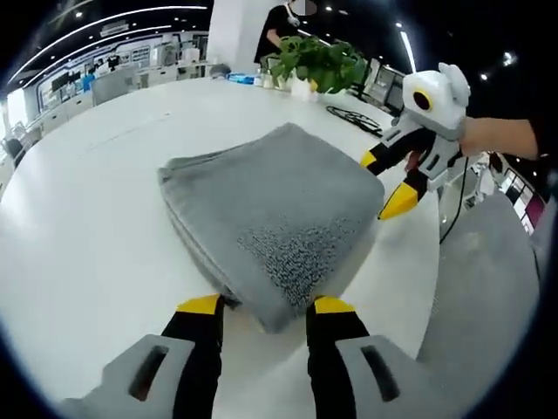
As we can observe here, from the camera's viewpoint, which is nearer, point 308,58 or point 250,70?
point 308,58

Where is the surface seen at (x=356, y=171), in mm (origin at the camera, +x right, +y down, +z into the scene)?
(81, -40, 164)

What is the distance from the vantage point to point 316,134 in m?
0.363

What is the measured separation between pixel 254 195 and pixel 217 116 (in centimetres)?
31.0

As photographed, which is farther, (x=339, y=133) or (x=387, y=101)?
(x=387, y=101)

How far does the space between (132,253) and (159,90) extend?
0.781 metres

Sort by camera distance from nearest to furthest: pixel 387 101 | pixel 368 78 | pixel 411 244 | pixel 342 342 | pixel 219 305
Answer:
pixel 342 342, pixel 219 305, pixel 411 244, pixel 368 78, pixel 387 101

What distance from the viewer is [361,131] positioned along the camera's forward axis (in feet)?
1.597

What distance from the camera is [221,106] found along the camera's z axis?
0.404m

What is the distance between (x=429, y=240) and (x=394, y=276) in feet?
0.426

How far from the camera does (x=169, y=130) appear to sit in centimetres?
28.4

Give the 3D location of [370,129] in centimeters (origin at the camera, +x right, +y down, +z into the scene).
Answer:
(31.7, -26.9, 49.8)

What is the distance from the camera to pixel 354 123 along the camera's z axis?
52.2 cm

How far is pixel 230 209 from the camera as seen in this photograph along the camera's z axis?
12.1 cm

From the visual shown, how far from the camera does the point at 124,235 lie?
5.33 inches

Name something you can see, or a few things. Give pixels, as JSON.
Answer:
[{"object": "towel", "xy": [271, 209]}, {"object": "table", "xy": [78, 219]}]

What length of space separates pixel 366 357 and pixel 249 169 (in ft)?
0.516

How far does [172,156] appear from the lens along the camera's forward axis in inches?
8.93
